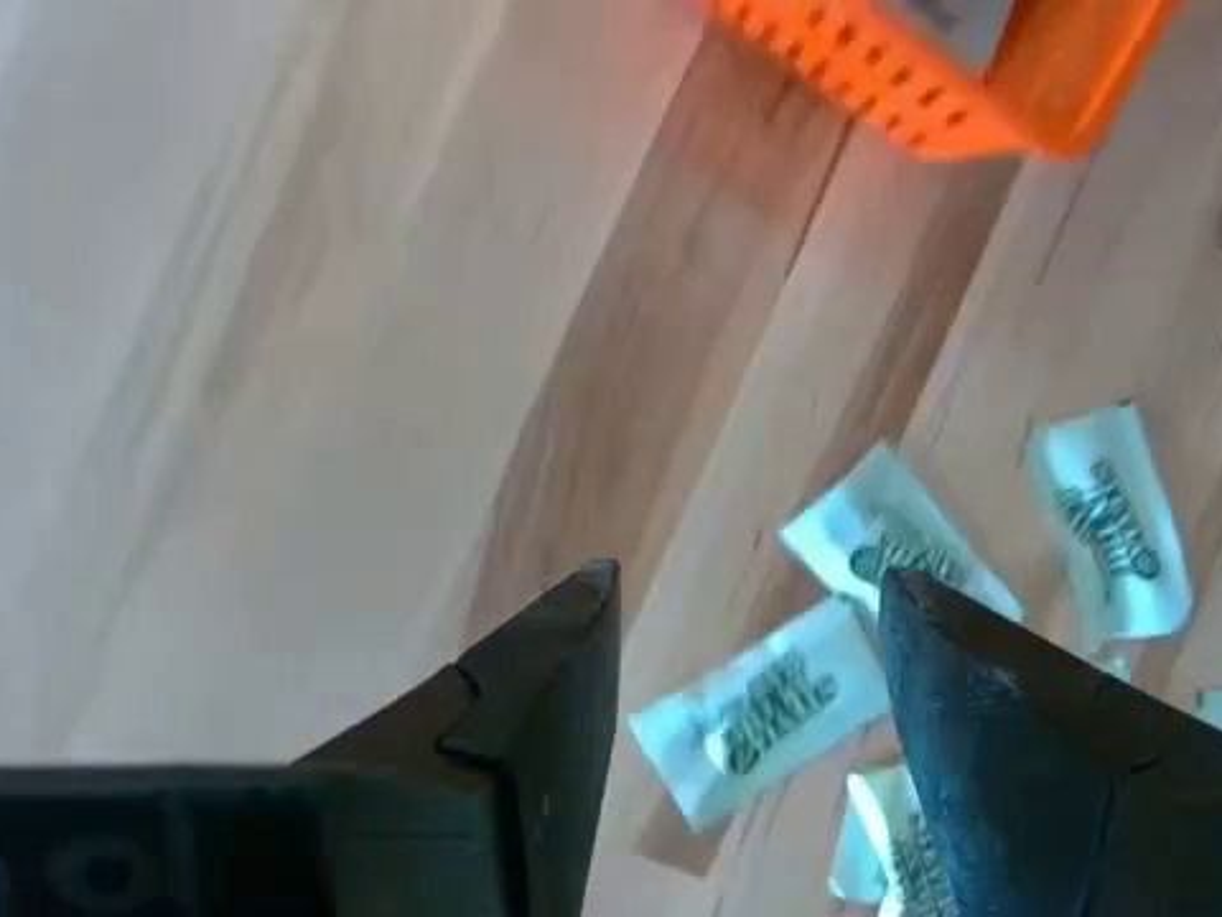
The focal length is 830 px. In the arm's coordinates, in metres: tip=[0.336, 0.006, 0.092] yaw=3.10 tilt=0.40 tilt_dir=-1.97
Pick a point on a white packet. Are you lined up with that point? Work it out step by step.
White packet: at (737, 729)
Spot straight below the gripper: (673, 554)
Gap right in the picture ≈ 0.016 m
Gap up in the picture ≈ -0.044 m
Picture right, in the arm's axes = (cos(yaw), sin(yaw)) = (cos(3.10), sin(3.10)) = (-0.999, 0.042)
Picture up, in the arm's axes = (-sin(yaw), cos(yaw)) = (-0.042, -0.999)
Move = gap right · picture right + gap up · picture up = 0.016 · (-0.999, 0.042) + (-0.044) · (-0.042, -0.999) = (-0.014, 0.045) m
Target = tip + move = (0.336, 0.006) + (-0.014, 0.045) = (0.322, 0.051) m
Length of the move = √((-0.014)² + 0.045²) = 0.047 m
Lined up (within 0.02 m)? 0.047 ≥ 0.02, so no
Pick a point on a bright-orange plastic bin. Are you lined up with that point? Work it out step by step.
Bright-orange plastic bin: at (1024, 118)
Spot straight below the gripper: (673, 554)
Gap right in the picture ≈ 0.057 m
Gap up in the picture ≈ 0.085 m
Picture right, in the arm's axes = (cos(yaw), sin(yaw)) = (cos(3.10), sin(3.10)) = (-0.999, 0.042)
Picture up, in the arm's axes = (-sin(yaw), cos(yaw)) = (-0.042, -0.999)
Move = gap right · picture right + gap up · picture up = 0.057 · (-0.999, 0.042) + 0.085 · (-0.042, -0.999) = (-0.061, -0.083) m
Target = tip + move = (0.336, 0.006) + (-0.061, -0.083) = (0.275, -0.077) m
Length of the move = √((-0.061)² + (-0.083)²) = 0.103 m
Lined up (within 0.02 m)? 0.103 ≥ 0.02, so no
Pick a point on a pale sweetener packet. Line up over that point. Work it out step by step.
Pale sweetener packet: at (1093, 469)
Spot straight below the gripper: (673, 554)
Gap right in the picture ≈ 0.111 m
Gap up in the picture ≈ 0.021 m
Picture right, in the arm's axes = (cos(yaw), sin(yaw)) = (cos(3.10), sin(3.10)) = (-0.999, 0.042)
Picture up, in the arm's axes = (-sin(yaw), cos(yaw)) = (-0.042, -0.999)
Move = gap right · picture right + gap up · picture up = 0.111 · (-0.999, 0.042) + 0.021 · (-0.042, -0.999) = (-0.112, -0.016) m
Target = tip + move = (0.336, 0.006) + (-0.112, -0.016) = (0.224, -0.010) m
Length of the move = √((-0.112)² + (-0.016)²) = 0.113 m
Lined up already (within 0.02 m)? 0.113 ≥ 0.02, so no
